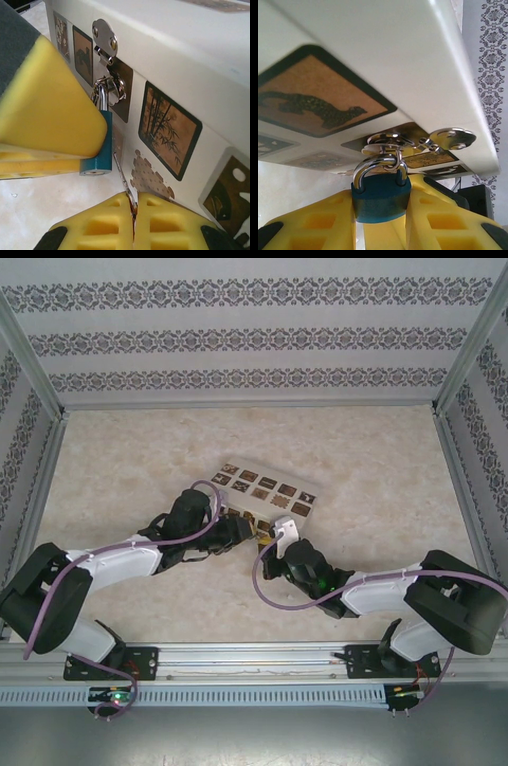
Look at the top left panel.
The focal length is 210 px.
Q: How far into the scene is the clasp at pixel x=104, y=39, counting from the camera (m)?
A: approx. 0.095 m
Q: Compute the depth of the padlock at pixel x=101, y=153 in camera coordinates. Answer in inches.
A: approx. 3.1 in
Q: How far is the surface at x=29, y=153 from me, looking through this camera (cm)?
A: approx. 6.0 cm
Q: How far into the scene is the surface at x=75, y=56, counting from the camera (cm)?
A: approx. 13.6 cm
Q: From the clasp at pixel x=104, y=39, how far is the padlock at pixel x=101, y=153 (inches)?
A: approx. 2.1 in
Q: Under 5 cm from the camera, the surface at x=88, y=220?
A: no
